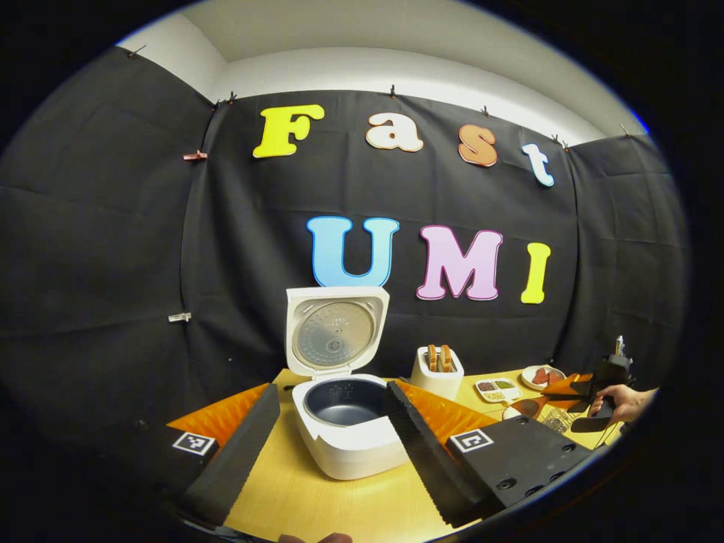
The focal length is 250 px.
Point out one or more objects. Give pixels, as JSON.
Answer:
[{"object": "cooker", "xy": [347, 422]}]

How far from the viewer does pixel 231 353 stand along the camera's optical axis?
82.5 centimetres

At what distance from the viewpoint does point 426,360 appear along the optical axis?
0.66 m

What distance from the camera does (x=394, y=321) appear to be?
34.27 inches

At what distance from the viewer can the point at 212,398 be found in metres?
0.77

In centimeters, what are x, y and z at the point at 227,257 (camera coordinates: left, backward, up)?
(50.4, -80.7, 6.2)

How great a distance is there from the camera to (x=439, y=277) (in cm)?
86.5

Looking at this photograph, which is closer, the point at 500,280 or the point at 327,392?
the point at 327,392

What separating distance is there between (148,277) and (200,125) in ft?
2.57

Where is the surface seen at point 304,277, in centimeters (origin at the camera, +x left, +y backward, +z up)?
(20.7, -84.9, -2.6)

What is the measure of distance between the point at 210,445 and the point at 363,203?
86.6cm

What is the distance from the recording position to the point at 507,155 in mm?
830

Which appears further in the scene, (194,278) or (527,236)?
(527,236)

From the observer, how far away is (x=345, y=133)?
0.82 metres

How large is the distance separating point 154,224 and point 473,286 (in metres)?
1.19

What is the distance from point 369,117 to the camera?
0.81m

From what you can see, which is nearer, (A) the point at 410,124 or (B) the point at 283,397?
(B) the point at 283,397

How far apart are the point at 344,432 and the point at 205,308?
760 millimetres
